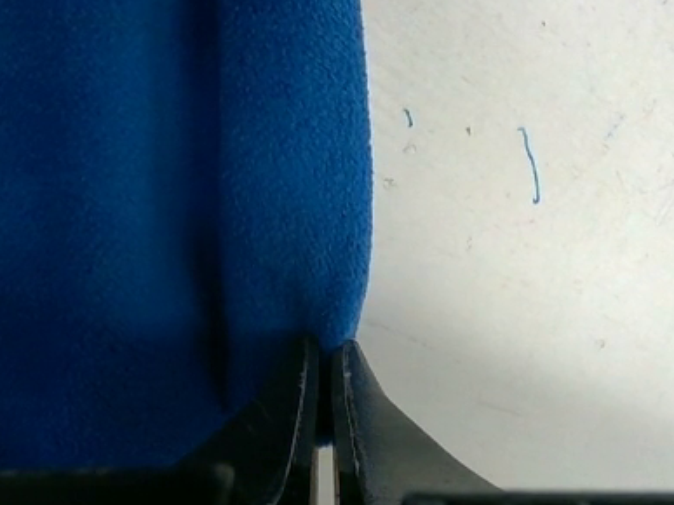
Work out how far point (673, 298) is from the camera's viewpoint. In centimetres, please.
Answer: ~24.4 cm
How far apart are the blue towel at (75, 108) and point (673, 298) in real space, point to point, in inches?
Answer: ~8.2 in
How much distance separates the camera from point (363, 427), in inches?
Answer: ~3.7 in
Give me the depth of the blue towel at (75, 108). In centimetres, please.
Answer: ~13.6 cm
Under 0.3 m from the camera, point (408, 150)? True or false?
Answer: True
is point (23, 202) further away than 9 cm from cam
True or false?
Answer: True
